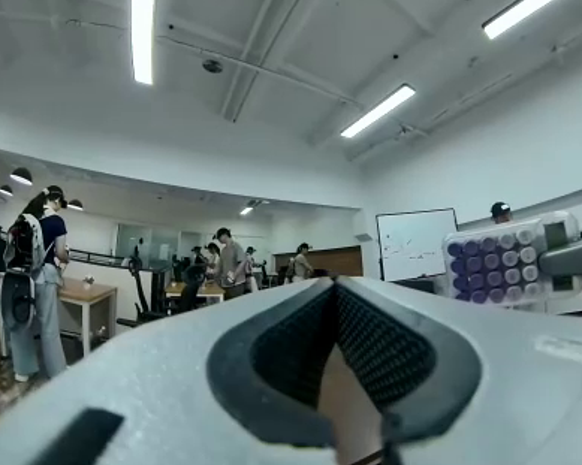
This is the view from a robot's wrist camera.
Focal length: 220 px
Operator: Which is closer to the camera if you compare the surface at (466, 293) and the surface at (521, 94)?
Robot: It looks like the surface at (466, 293) is nearer.
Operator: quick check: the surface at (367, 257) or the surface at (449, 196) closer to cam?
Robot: The surface at (449, 196) sits closer.
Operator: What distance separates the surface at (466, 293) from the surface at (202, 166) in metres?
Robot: ~3.38 metres
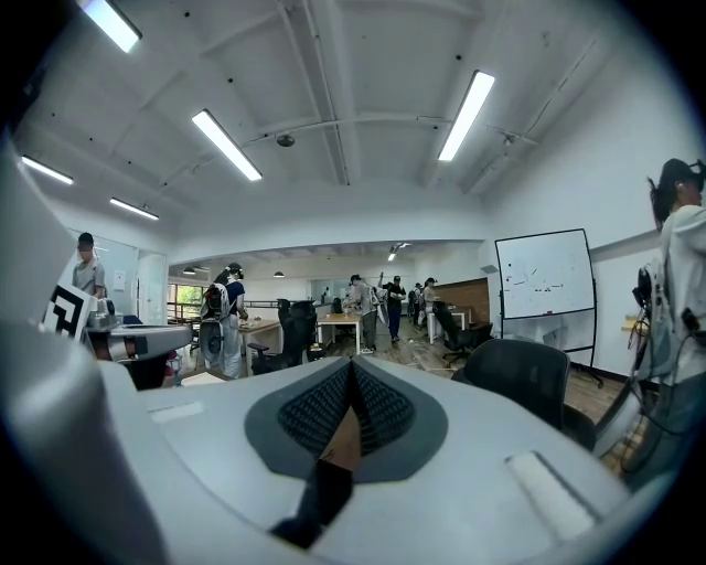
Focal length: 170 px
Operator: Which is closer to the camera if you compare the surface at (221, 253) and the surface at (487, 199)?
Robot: It looks like the surface at (487, 199) is nearer.
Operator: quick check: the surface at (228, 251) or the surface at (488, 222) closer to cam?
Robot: The surface at (488, 222) sits closer.
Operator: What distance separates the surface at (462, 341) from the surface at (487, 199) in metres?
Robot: ~2.70 metres
